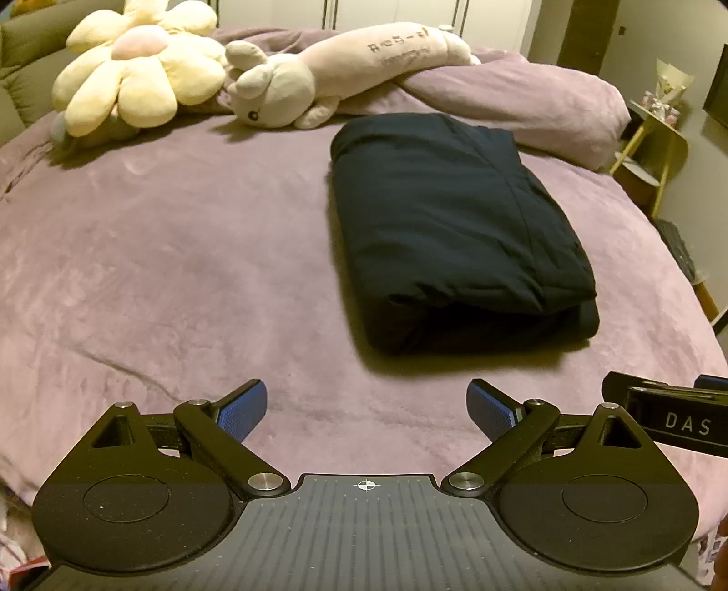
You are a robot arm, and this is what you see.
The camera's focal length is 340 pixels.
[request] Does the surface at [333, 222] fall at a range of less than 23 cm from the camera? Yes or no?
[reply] No.
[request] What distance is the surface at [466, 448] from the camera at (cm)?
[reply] ~24.0 cm.
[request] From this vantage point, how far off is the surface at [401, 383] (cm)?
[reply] ~27.4 cm.
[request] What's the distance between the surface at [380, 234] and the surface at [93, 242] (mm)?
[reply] ~393 mm.
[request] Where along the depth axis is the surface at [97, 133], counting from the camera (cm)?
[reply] ~50.6 cm.
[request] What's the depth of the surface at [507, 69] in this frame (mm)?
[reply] ~638 mm.
